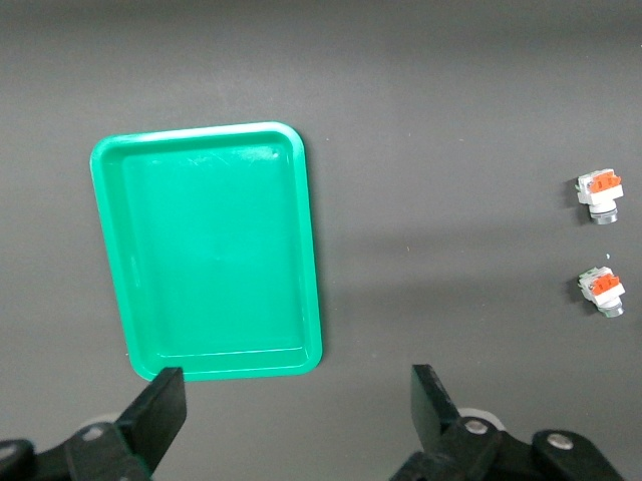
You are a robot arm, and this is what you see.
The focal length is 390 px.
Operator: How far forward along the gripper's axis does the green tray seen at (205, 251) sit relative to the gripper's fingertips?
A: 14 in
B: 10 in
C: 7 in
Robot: A
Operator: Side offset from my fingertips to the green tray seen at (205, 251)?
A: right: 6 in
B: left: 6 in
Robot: B
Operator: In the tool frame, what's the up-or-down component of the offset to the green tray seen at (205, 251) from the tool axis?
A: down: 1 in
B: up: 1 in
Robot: B
